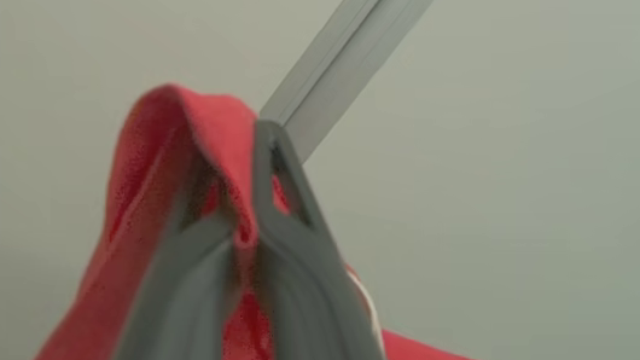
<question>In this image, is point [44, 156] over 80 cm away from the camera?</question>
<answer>Nope.</answer>
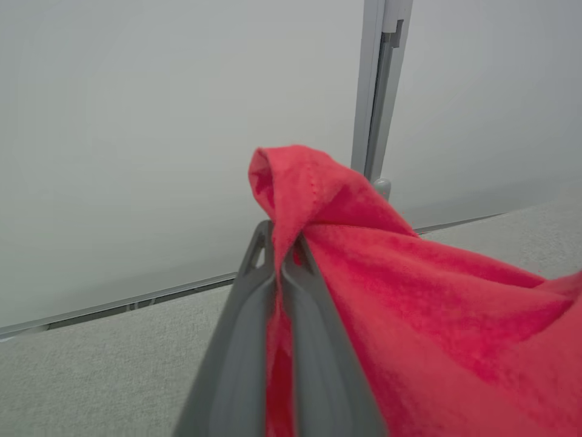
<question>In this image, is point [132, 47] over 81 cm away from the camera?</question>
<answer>Nope.</answer>
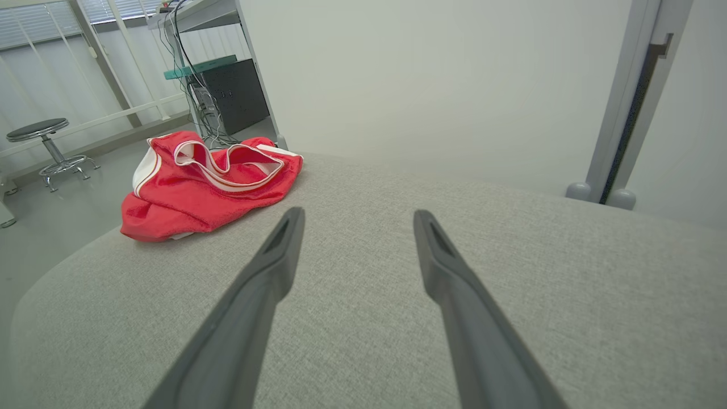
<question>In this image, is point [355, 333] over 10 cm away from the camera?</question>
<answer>Yep.</answer>
